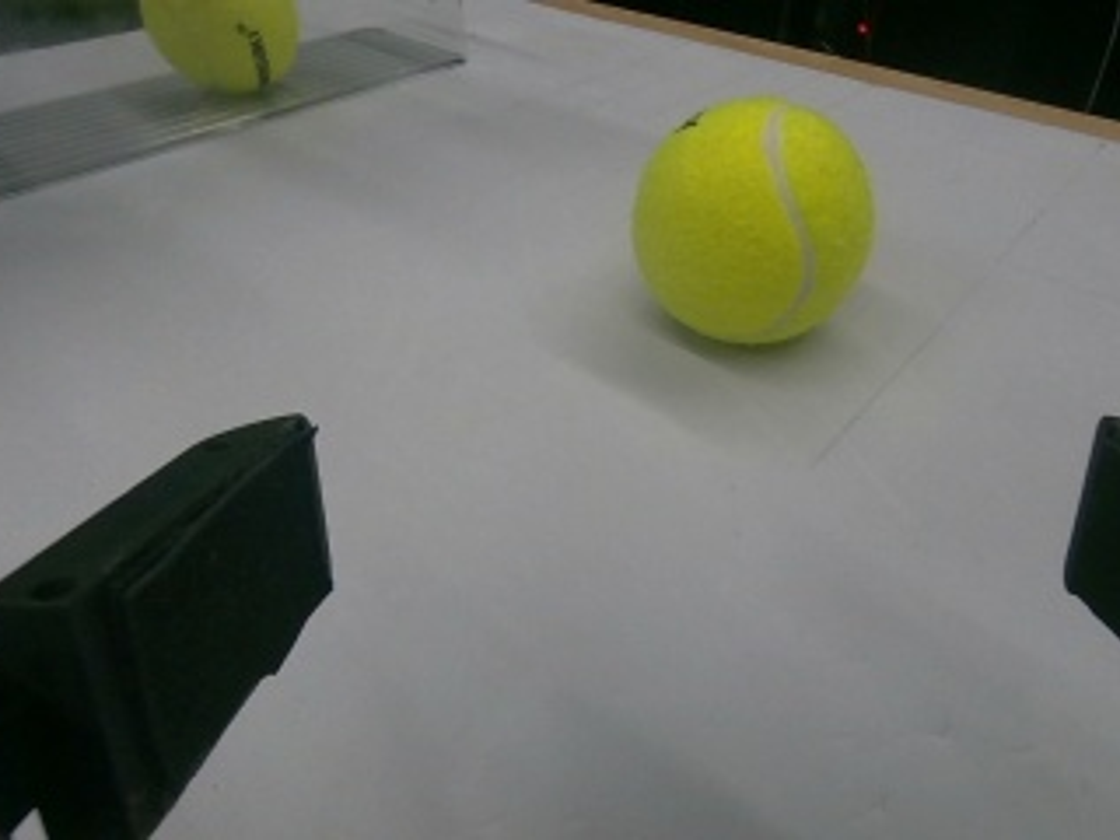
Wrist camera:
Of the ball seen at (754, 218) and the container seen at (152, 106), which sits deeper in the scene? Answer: container
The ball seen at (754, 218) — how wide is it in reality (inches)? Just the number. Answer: 2.4
